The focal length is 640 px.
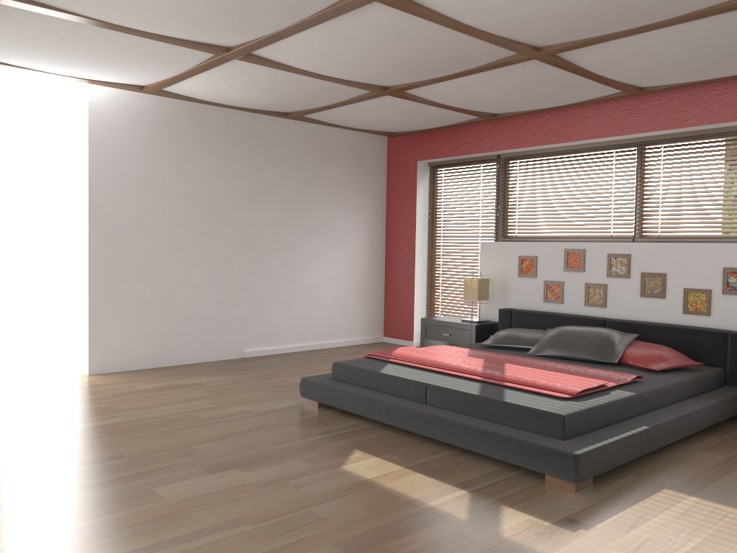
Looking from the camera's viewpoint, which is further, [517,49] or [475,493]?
[517,49]

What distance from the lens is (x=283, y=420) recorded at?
4.11 meters

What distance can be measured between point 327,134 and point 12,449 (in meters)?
4.54

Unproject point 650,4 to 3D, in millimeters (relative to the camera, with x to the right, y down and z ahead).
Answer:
(1391, -1338, 3143)

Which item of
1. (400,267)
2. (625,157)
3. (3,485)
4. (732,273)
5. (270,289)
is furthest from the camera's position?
(400,267)

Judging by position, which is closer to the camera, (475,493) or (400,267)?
(475,493)

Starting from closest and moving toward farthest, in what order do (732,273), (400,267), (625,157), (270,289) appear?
(732,273) → (625,157) → (270,289) → (400,267)

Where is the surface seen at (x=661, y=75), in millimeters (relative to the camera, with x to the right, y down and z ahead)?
(2004, -1378, 4373)

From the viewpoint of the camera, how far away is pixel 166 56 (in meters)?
4.22

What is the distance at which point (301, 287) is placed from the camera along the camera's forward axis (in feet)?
22.3

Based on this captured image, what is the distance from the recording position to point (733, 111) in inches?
186

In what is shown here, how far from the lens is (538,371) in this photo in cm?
402

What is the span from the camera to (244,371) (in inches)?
224

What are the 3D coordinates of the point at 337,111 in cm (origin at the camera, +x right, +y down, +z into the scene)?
(-29, -151, 582)

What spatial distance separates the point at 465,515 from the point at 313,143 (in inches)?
193

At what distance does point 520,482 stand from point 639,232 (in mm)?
3179

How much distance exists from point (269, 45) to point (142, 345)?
3.01 meters

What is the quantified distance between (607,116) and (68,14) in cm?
419

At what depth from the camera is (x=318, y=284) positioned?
6955 mm

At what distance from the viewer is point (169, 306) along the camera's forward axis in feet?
19.1

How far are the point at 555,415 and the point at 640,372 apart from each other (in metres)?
1.45

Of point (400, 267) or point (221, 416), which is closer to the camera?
point (221, 416)

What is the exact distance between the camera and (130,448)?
3474mm
